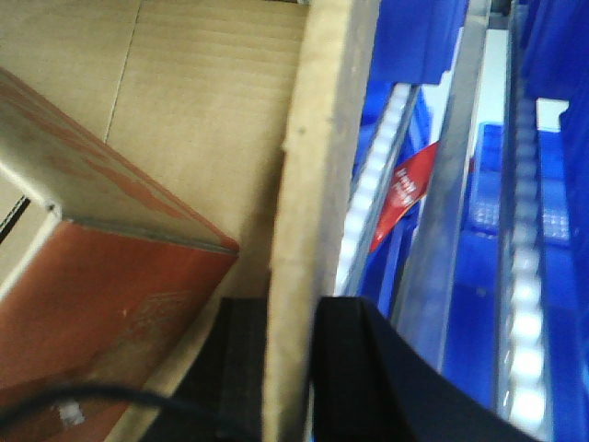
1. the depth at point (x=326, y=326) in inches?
3.7
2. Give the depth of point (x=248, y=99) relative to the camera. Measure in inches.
11.0
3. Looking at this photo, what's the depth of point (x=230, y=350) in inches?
3.5
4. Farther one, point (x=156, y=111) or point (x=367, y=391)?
point (x=156, y=111)
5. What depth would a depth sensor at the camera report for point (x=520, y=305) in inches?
15.6
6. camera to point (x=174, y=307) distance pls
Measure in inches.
7.2
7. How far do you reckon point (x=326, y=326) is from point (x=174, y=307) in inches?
4.1
